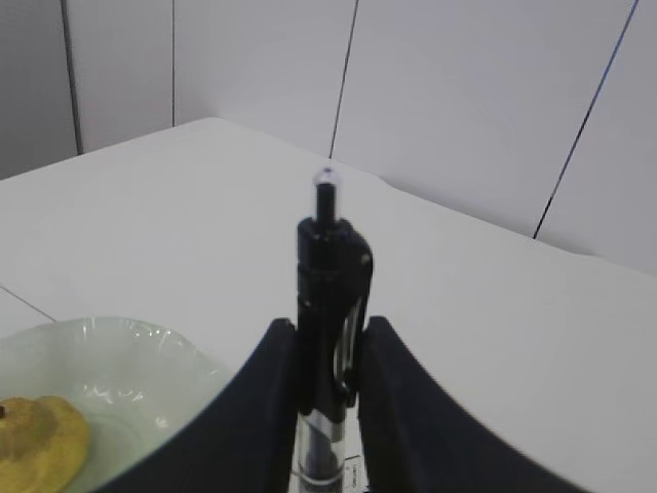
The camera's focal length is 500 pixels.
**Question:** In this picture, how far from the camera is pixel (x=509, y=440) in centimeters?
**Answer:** 47.5

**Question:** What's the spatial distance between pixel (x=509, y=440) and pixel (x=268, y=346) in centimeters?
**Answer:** 45.1

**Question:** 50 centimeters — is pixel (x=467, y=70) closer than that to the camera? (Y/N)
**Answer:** N

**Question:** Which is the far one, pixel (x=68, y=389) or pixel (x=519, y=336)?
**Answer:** pixel (x=519, y=336)

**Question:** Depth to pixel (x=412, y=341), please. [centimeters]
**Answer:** 57.4

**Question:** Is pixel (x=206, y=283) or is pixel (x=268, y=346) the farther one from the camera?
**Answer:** pixel (x=206, y=283)

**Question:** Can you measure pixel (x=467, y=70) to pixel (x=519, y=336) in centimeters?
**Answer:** 42.3

